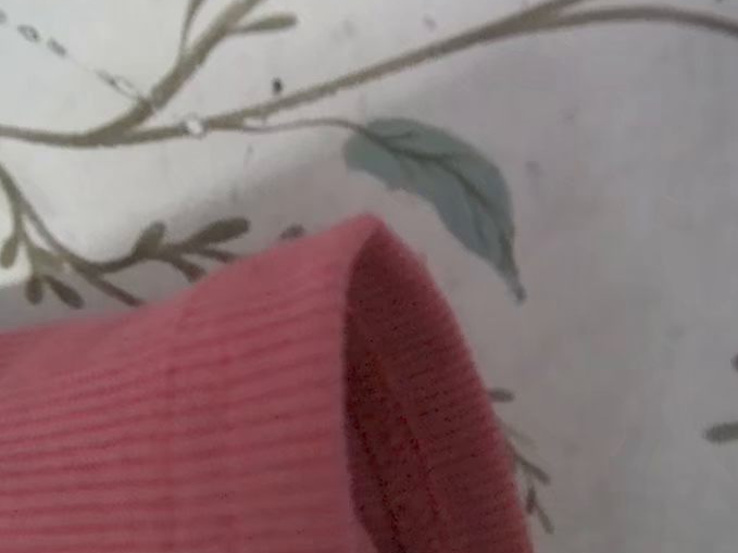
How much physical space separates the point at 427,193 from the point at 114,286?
43mm

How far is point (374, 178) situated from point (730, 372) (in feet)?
0.158

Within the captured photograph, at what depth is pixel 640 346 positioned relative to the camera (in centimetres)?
8.9

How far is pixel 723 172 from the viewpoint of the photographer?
8.7 centimetres

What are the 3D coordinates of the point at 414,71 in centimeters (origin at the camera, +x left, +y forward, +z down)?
(-0.5, 9.1, -2.3)

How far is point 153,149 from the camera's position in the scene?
9.6 centimetres

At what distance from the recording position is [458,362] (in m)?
0.089

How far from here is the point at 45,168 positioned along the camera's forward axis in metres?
0.098

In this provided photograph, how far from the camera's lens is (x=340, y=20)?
0.301 feet

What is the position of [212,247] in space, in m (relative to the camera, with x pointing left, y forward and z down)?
(0.021, 0.095, -0.003)

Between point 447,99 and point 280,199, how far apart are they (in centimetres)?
2.4

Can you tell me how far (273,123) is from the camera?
3.68 inches

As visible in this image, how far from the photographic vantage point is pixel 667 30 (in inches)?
3.43

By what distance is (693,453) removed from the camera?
89 millimetres

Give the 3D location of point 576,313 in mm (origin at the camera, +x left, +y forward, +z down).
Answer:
(-25, 90, 5)
